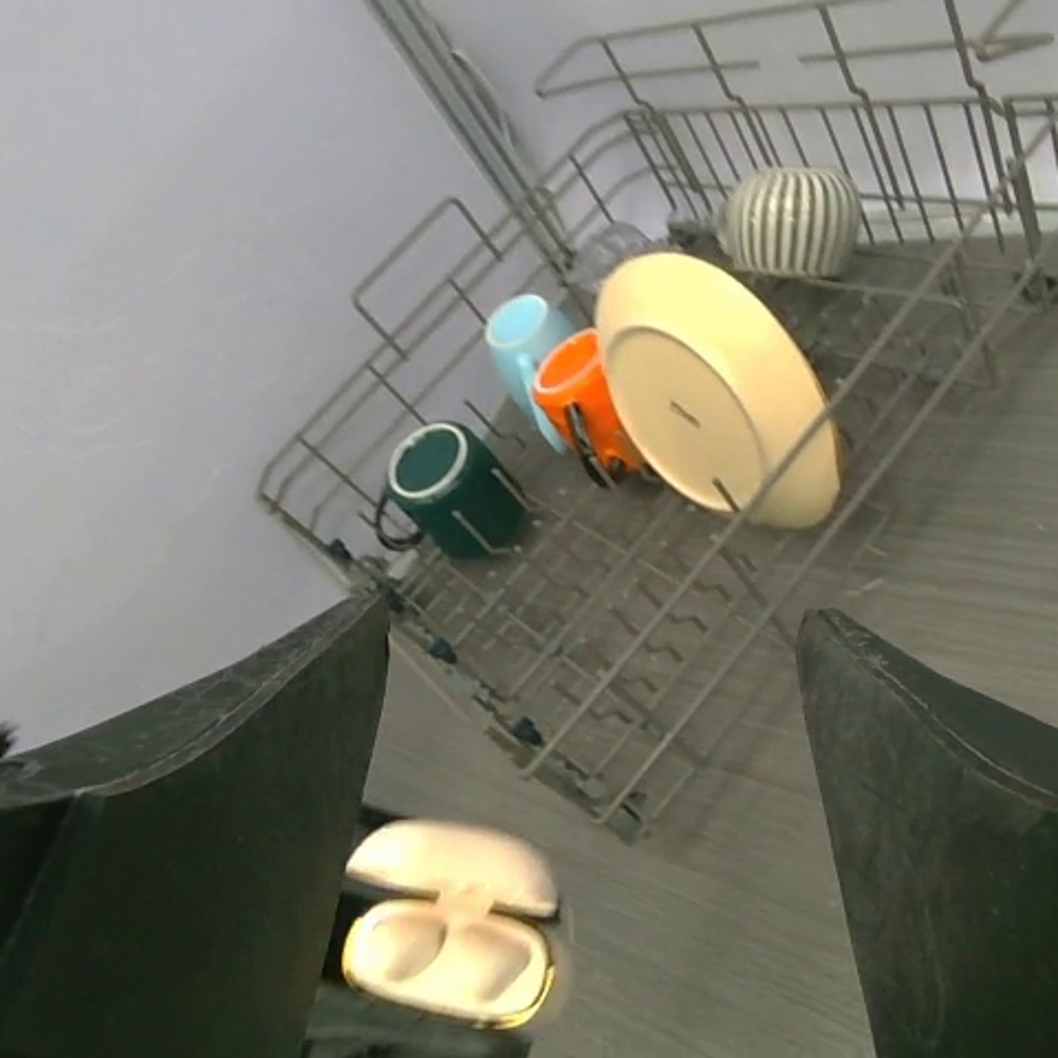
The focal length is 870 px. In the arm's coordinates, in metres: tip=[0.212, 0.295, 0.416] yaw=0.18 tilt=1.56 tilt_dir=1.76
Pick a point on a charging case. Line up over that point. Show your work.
Charging case: at (457, 946)
Spot straight below the gripper: (994, 1013)
Offset right in the picture ≈ -0.071 m
Offset up in the picture ≈ -0.031 m (measured in the arm's xy plane; from this camera angle, the point appears above the landing spot)
Picture right, in the arm's axes = (cos(yaw), sin(yaw)) = (cos(0.18), sin(0.18)) = (0.984, 0.179)
Picture up, in the arm's axes = (-sin(yaw), cos(yaw)) = (-0.179, 0.984)
Move = offset right × picture right + offset up × picture up = -0.071 × (0.984, 0.179) + (-0.031) × (-0.179, 0.984) = (-0.064, -0.043) m
Goal = tip + move = (0.212, 0.295) + (-0.064, -0.043) = (0.148, 0.252) m
Distance to move = √((-0.064)² + (-0.043)²) = 0.077 m
Lined up before moving (within 0.02 m)? 0.077 ≥ 0.02, so no
